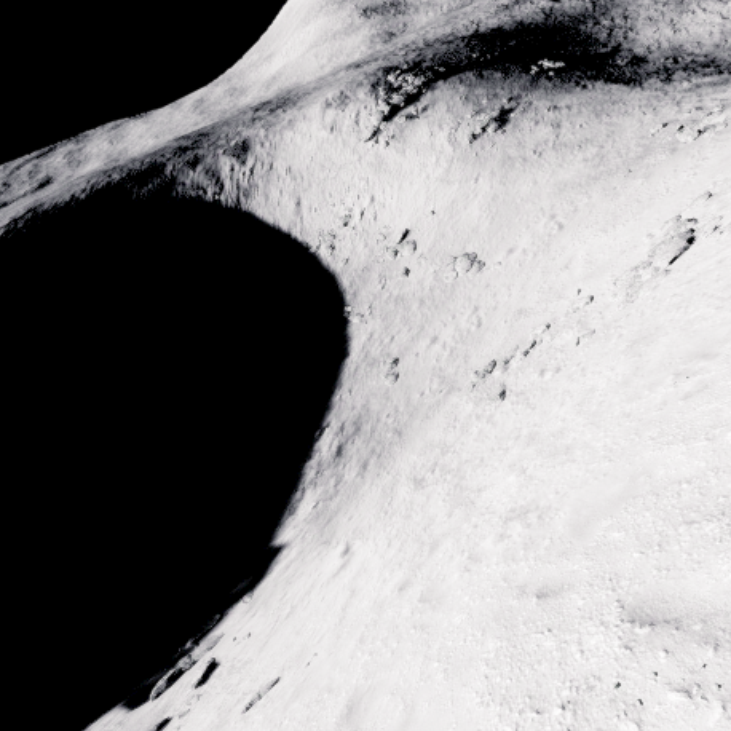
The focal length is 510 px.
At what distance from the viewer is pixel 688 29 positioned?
164 feet

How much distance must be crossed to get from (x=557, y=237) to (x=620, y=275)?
11434mm

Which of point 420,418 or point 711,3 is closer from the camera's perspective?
point 420,418

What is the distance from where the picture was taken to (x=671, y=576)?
15.1 feet

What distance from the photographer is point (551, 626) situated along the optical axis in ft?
17.7

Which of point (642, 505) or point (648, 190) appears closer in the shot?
point (642, 505)

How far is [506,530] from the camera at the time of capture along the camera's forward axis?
9045 millimetres

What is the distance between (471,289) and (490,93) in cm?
2789

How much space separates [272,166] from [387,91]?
1601 centimetres

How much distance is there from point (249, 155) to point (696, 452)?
2654 inches

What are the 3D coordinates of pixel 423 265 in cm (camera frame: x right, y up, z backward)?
(496, 844, -4266)

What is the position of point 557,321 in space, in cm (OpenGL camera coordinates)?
(839, 194, -2194)

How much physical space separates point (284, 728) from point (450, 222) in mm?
40442

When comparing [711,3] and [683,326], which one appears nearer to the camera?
[683,326]

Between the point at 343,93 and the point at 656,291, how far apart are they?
5911 cm

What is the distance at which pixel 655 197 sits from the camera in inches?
946

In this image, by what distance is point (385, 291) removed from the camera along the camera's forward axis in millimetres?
43856

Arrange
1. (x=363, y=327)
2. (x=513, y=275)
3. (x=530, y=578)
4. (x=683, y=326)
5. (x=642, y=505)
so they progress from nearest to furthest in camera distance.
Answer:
1. (x=642, y=505)
2. (x=530, y=578)
3. (x=683, y=326)
4. (x=513, y=275)
5. (x=363, y=327)

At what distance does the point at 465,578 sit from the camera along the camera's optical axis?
8588mm

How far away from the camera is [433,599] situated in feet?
29.2

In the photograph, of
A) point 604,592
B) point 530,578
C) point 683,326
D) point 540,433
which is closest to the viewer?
point 604,592

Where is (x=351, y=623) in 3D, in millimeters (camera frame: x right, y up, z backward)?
(-286, -5812, -11613)

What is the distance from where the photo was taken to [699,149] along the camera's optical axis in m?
24.6
